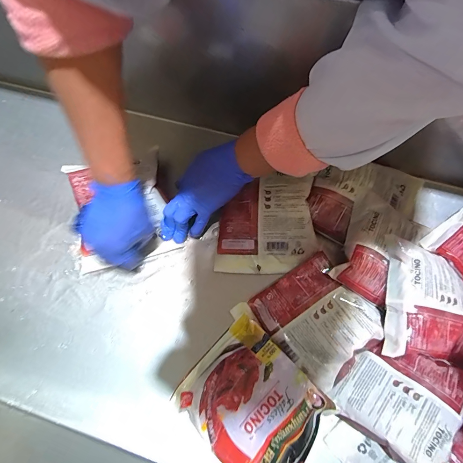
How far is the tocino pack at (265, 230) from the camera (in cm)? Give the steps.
Edges: (217, 242), (317, 243)
Real span: about 14.4 cm
Span in pixels = sqrt((317 - 217)^2 + (243 - 242)^2) = 100 px
Focal length: about 300 px
Depth = focal length * real span / span in pixels = 300 * 14.4 / 100 = 43.2 cm
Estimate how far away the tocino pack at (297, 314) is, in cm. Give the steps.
Edges: (238, 304), (329, 394)
Real span: about 16.5 cm
Span in pixels = sqrt((329 - 238)^2 + (394 - 304)^2) = 128 px
Depth = focal length * real span / span in pixels = 300 * 16.5 / 128 = 38.7 cm
